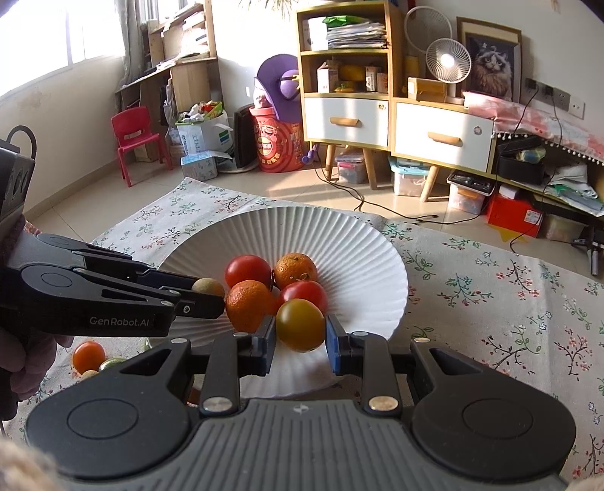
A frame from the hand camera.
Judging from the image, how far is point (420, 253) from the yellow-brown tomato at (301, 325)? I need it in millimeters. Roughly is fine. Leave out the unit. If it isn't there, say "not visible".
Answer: 194
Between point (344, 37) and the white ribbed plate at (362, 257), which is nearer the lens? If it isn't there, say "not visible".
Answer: white ribbed plate at (362, 257)
